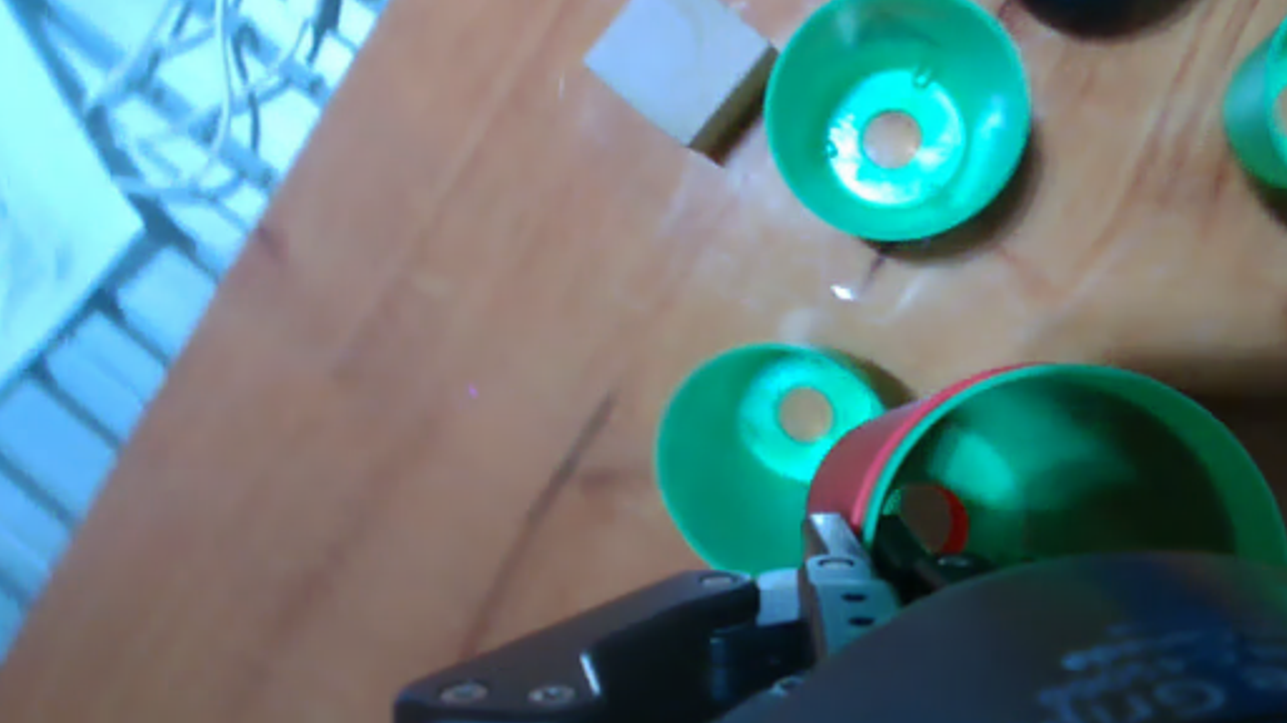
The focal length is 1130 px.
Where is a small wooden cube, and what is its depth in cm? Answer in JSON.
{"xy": [681, 56], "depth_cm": 39.1}
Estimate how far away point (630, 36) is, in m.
0.394
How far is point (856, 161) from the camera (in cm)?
42.9
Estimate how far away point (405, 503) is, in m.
0.476
